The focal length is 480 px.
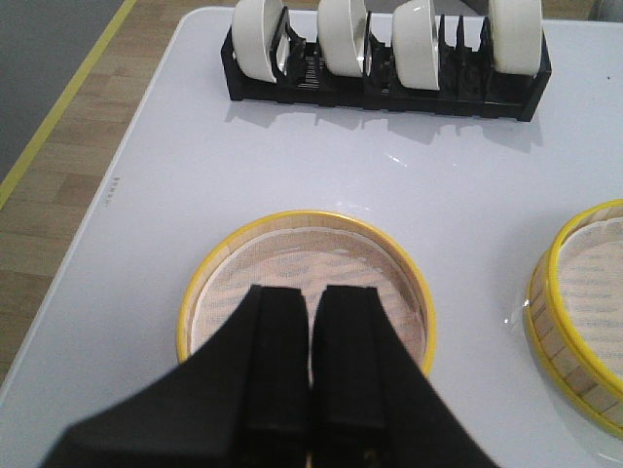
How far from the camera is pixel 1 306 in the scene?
1.309m

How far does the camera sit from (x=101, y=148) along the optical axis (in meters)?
1.673

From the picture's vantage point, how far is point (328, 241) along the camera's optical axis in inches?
19.38

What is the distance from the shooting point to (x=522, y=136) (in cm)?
60.5

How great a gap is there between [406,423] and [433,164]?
0.539 meters

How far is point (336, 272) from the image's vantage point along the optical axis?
0.480 meters

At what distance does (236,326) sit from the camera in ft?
0.307

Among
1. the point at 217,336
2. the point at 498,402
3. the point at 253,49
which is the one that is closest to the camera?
the point at 217,336

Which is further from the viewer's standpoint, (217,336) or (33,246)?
(33,246)

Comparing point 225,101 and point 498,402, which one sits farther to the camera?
point 225,101

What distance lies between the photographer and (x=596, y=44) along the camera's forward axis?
706 mm

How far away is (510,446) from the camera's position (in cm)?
40.0

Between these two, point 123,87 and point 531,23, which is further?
point 123,87

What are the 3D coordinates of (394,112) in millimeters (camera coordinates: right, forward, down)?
(110, 641, -134)

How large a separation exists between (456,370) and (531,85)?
363 millimetres

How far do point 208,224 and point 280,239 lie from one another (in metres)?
0.102

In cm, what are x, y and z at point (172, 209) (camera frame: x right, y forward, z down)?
(-16.3, 56.0, -0.4)

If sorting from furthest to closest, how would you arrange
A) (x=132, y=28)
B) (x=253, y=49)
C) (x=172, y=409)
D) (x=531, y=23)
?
(x=132, y=28) → (x=253, y=49) → (x=531, y=23) → (x=172, y=409)

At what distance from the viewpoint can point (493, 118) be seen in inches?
24.64

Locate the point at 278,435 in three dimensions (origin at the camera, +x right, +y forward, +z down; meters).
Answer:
(-0.005, 0.071, 0.033)

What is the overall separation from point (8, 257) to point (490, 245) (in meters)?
1.409

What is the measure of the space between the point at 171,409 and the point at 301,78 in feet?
2.049

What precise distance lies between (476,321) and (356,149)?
0.253 meters
